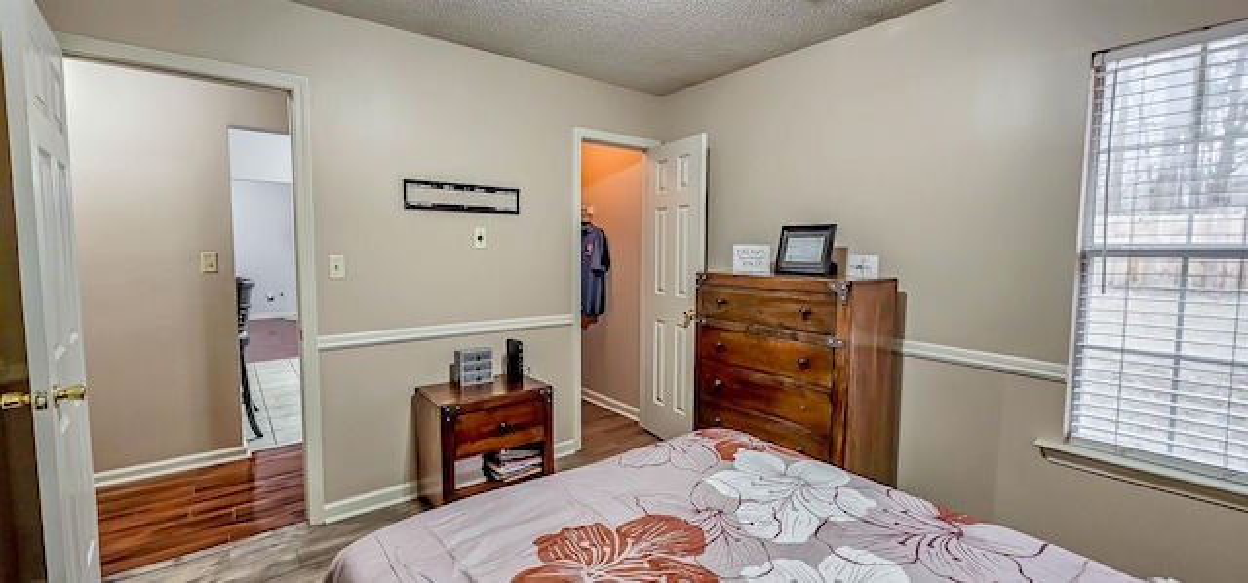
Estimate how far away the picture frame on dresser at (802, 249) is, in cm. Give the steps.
Edge pixels: (777, 249), (833, 249)
True size ~ 27.2 cm
Apparent size = 833 - 777 = 56 px
Focal length ~ 540 px
Distance = focal length * true size / apparent size = 540 * 27.2 / 56 = 262.3 cm
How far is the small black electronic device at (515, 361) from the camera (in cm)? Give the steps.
Edge pixels: (513, 338), (515, 384)
True size ~ 24.4 cm
Apparent size = sqrt((515 - 513)**2 + (384 - 338)**2) = 46 px
Distance = focal length * true size / apparent size = 540 * 24.4 / 46 = 286.4 cm
